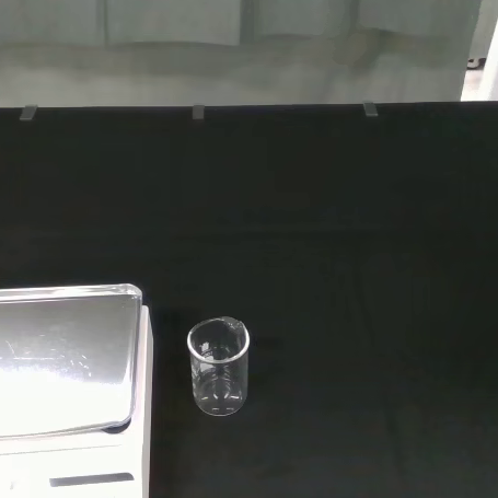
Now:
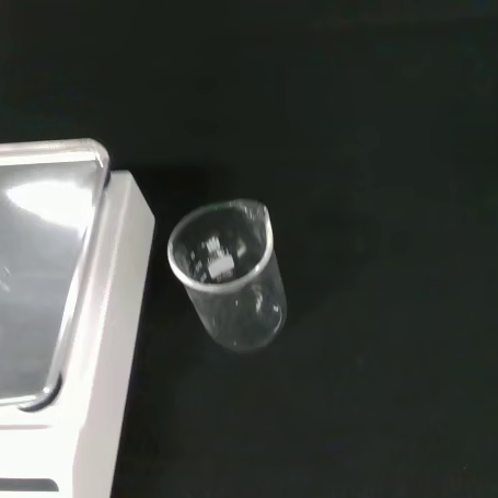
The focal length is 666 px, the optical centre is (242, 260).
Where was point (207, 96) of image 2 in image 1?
[176, 269]
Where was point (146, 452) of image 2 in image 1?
[166, 477]
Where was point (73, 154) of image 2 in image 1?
[117, 292]
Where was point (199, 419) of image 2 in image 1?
[199, 456]
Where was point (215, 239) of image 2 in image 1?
[208, 341]
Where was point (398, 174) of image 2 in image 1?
[305, 315]
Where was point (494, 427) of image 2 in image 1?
[375, 447]
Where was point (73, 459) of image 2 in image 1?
[141, 460]
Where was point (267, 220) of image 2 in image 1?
[244, 328]
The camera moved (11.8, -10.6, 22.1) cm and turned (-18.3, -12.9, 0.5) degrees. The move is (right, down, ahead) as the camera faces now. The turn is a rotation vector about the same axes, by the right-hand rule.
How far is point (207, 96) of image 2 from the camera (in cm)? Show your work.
In image 1: (176, 269)
Lens distortion: small
Without the rotation = (176, 269) rotated by (18.3, 12.9, -0.5) degrees = (328, 48)
Disparity in x = 328 − 207 = 121 px
Pixels from centre = 328 − 242 = 86 px
Depth = (focal length × move right − pixels from centre × move ahead) ÷ disparity = (666 × 11.8 − 86 × 22.1) ÷ 121 = (7858.8 − 1900.6) ÷ 121 = 5958.2 ÷ 121 = 49.2 cm
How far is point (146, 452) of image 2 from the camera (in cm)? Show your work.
In image 1: (166, 477)
Lens distortion: small
Without the rotation = (166, 477) rotated by (18.3, 12.9, -0.5) degrees = (319, 256)
Disparity in y = 256 − 452 = -196 px
Pixels from centre = 256 − 260 = -4 px
Depth = (focal length × move down − pixels from centre × move ahead) ÷ disparity = (666 × (-10.6) − (-4) × 22.1) ÷ (-196) = (-7059.6 − (-88.4)) ÷ (-196) = -6971.2 ÷ (-196) = 35.6 cm
